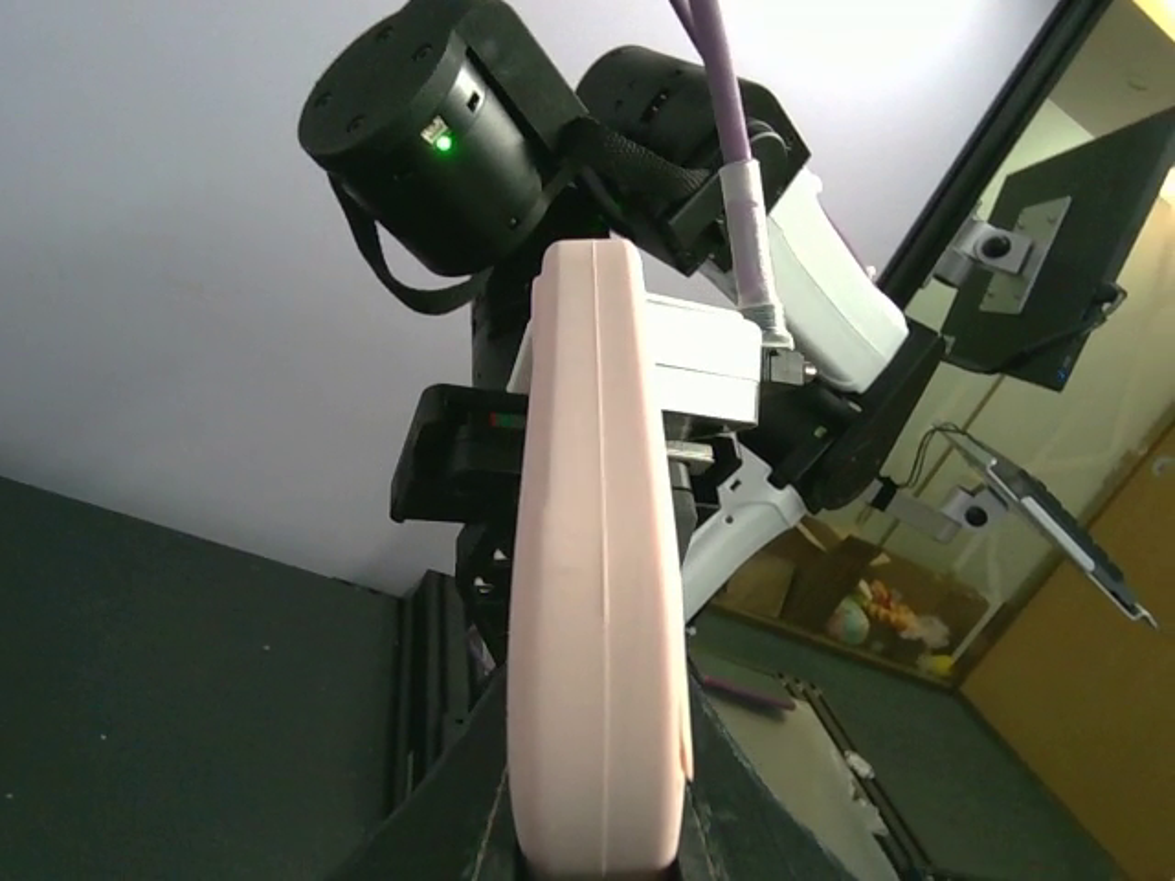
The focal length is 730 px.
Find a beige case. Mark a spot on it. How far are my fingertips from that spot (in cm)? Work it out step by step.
Where the fingertips would meet: pixel (593, 694), depth ≈ 9.6 cm
Beige case: pixel (597, 702), depth ≈ 5.8 cm
Forward = object depth - fingertip depth = 5.8 - 9.6 = -3.8 cm
Right of the fingertips ≈ 0.0 cm
Down from the fingertips ≈ -1.3 cm
Total distance = sqrt(forward^2 + right^2 + down^2) = sqrt((-3.8)^2 + 0.0^2 + (-1.3)^2) = 4.0 cm
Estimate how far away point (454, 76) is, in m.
0.196
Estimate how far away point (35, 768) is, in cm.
40.8
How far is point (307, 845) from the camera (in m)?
0.449
